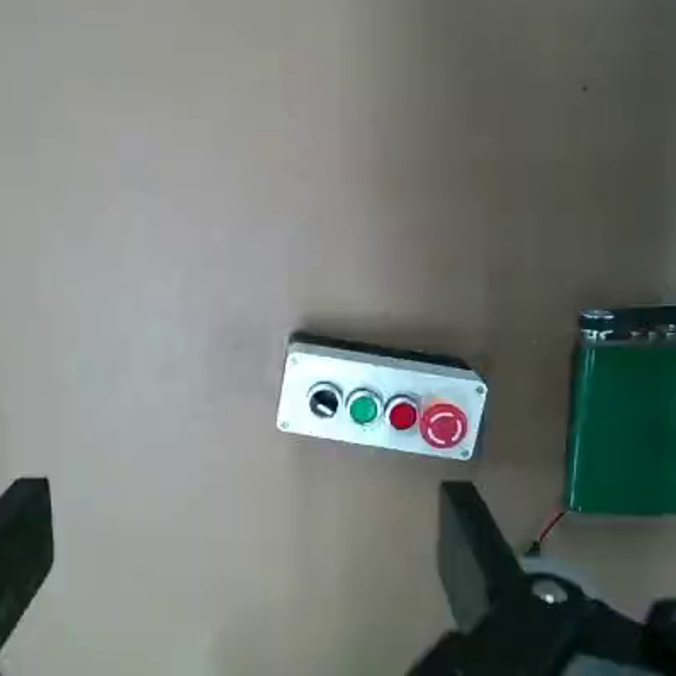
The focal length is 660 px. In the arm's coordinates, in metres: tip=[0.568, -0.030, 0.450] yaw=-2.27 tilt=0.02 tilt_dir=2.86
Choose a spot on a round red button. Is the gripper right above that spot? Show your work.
Round red button: at (442, 425)
Where the gripper would land: (280, 261)
Gap right in the picture ≈ 0.133 m
Gap up in the picture ≈ -0.125 m
Picture right, in the arm's axes = (cos(yaw), sin(yaw)) = (cos(-2.27), sin(-2.27)) = (-0.644, -0.765)
Picture up, in the arm's axes = (-sin(yaw), cos(yaw)) = (0.765, -0.644)
Move = gap right × picture right + gap up × picture up = 0.133 × (-0.644, -0.765) + (-0.125) × (0.765, -0.644) = (-0.181, -0.021) m
New position = tip + move = (0.568, -0.030) + (-0.181, -0.021) = (0.387, -0.051) m
Distance to move = √((-0.181)² + (-0.021)²) = 0.182 m
Lined up (within 0.02 m)? 0.182 ≥ 0.02, so no
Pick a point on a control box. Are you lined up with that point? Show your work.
Control box: at (347, 391)
Where the gripper would land: (280, 261)
Gap right in the picture ≈ 0.057 m
Gap up in the picture ≈ -0.101 m
Picture right, in the arm's axes = (cos(yaw), sin(yaw)) = (cos(-2.27), sin(-2.27)) = (-0.644, -0.765)
Picture up, in the arm's axes = (-sin(yaw), cos(yaw)) = (0.765, -0.644)
Move = gap right × picture right + gap up × picture up = 0.057 × (-0.644, -0.765) + (-0.101) × (0.765, -0.644) = (-0.114, 0.021) m
New position = tip + move = (0.568, -0.030) + (-0.114, 0.021) = (0.454, -0.009) m
Distance to move = √((-0.114)² + 0.021²) = 0.116 m
Lined up (within 0.02 m)? 0.116 ≥ 0.02, so no
